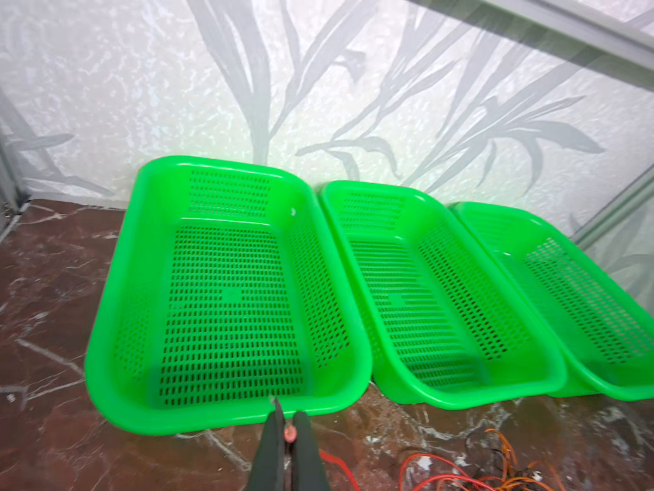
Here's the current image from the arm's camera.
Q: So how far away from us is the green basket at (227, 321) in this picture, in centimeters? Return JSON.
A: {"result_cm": 39.8}
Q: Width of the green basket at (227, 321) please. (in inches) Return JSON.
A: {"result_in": 10.6}
